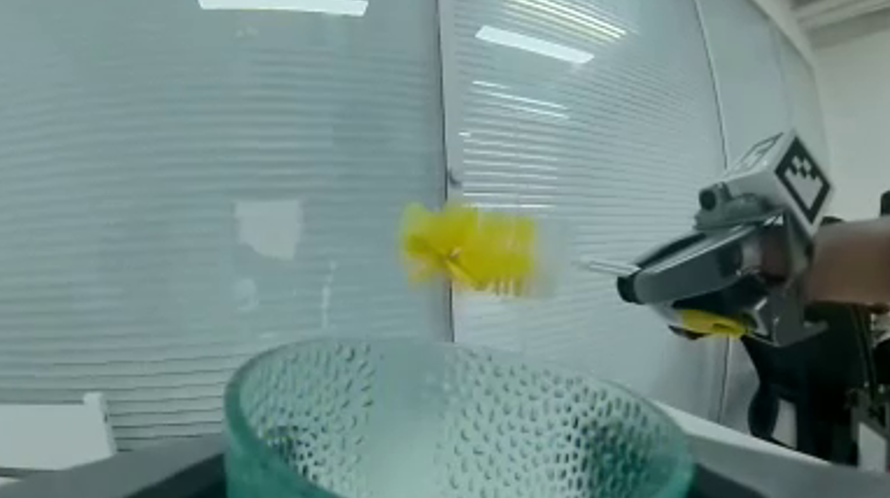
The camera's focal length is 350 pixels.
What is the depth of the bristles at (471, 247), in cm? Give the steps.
Physical size: about 9.0 cm
Endpoints: (402, 238), (536, 256)
Size in pixels = sqrt((536 - 402)^2 + (256 - 238)^2) = 135 px
Distance = focal length * physical size / size in pixels = 350 * 9.0 / 135 = 23.3 cm
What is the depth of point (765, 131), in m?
1.232
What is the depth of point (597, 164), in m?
0.809
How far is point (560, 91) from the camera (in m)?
0.766
